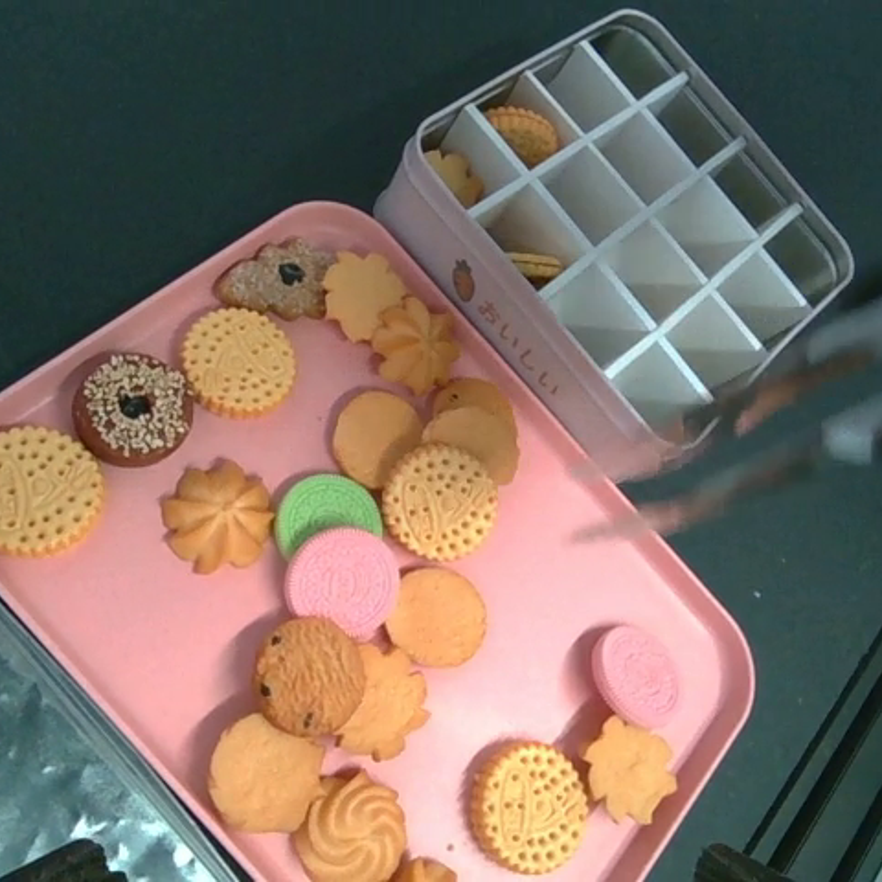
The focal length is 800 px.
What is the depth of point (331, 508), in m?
0.323
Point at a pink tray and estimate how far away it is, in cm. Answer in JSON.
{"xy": [153, 629], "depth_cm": 29.4}
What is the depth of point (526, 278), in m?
0.330
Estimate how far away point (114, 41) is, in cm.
36.5
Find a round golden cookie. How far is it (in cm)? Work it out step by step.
Pixel: (30, 486)
Edges: (31, 427), (31, 555)
Span in pixels = 555 - 427 = 128 px
Real span ≈ 4.7 cm
Depth = focal length · real span / span in pixels = 800 · 4.7 / 128 = 29.4 cm
